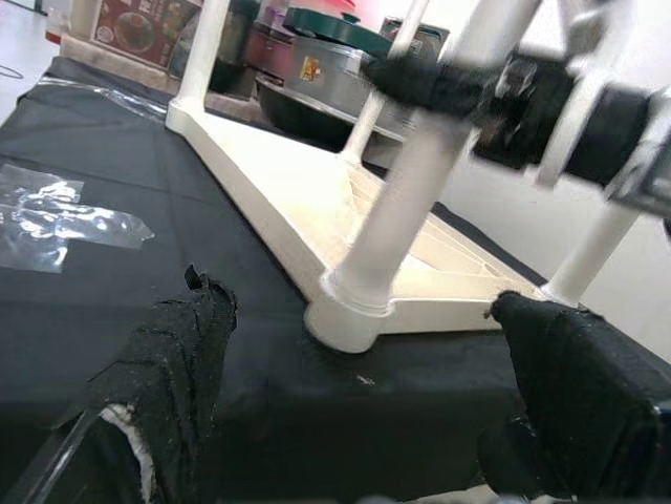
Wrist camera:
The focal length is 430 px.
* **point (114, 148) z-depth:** 19 inches
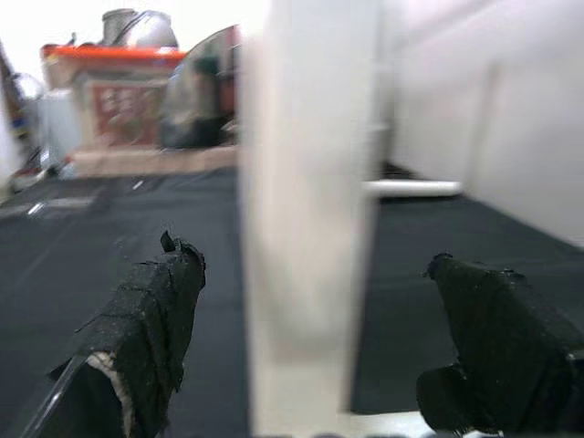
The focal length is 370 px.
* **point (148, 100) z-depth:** 42 inches
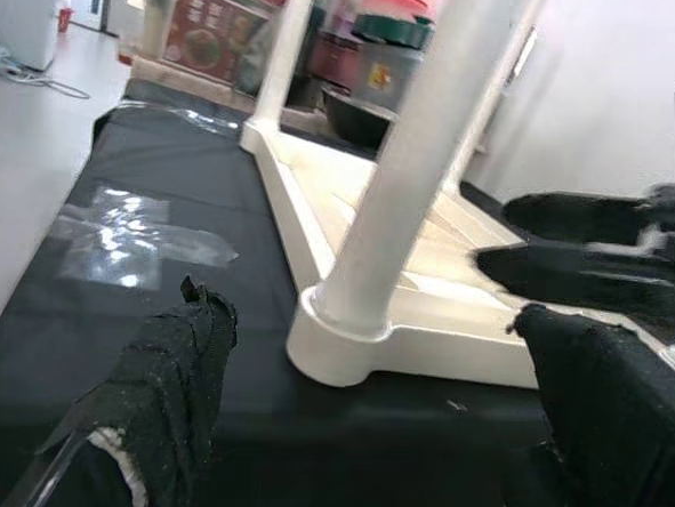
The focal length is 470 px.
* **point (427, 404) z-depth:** 11 inches
